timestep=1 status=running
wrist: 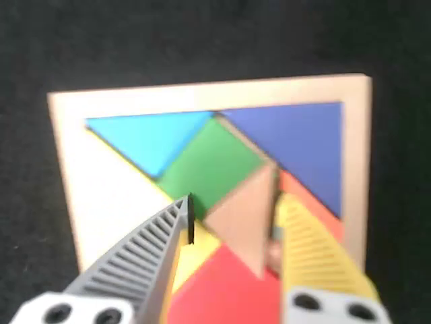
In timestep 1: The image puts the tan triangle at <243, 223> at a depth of 129 mm.
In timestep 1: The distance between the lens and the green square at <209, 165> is 126 mm.
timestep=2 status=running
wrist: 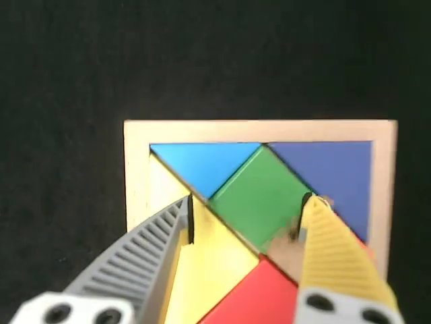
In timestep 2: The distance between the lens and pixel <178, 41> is 129 mm.
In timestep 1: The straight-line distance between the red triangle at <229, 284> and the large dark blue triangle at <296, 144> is 68 mm.
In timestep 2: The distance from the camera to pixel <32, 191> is 133 mm.
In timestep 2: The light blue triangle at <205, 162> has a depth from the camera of 137 mm.
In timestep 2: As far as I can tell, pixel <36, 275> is 138 mm from the camera.
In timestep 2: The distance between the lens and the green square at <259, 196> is 140 mm.
